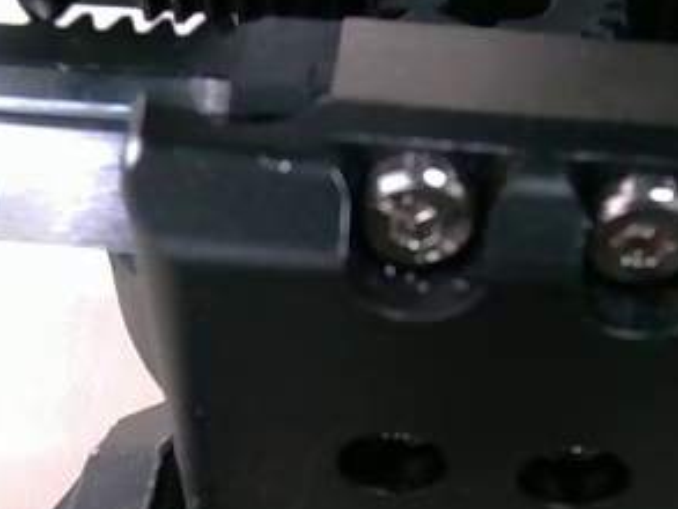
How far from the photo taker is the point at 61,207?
0.06 metres

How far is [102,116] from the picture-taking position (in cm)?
5.4

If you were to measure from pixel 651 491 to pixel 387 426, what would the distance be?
0.02m

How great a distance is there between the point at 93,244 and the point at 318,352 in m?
0.02

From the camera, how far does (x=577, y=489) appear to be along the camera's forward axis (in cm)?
5.7

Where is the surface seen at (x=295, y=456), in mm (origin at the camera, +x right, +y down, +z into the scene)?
(-3, 13, 56)

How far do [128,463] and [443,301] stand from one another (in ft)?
0.11

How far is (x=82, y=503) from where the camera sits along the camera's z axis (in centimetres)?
6.9

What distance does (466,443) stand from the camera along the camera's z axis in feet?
0.18

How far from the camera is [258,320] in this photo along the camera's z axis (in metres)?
0.05

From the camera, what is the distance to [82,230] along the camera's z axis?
0.190ft

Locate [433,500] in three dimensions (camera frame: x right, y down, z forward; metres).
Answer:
(0.006, 0.016, 0.058)

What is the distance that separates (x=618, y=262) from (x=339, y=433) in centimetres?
1.9

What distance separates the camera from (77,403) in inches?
4.31

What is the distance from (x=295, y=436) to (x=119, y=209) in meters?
0.02

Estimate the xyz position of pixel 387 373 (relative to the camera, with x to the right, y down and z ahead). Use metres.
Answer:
(0.003, 0.007, 0.052)

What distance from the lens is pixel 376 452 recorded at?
58mm
